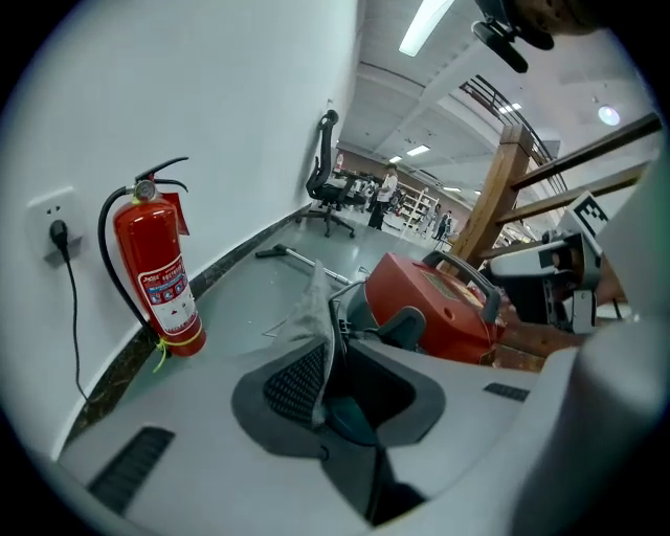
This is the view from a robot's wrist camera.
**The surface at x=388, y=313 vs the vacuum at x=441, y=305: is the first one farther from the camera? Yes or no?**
Yes

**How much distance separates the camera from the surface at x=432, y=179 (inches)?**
I'd estimate 186.4 inches.

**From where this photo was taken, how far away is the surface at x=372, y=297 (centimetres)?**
Looks like 20.6 centimetres.

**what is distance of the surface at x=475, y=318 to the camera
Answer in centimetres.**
I'd estimate 14.5 centimetres.

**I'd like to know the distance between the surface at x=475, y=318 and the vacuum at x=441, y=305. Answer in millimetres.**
About 62 millimetres, straight-line.

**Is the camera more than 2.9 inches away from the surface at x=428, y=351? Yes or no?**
Yes

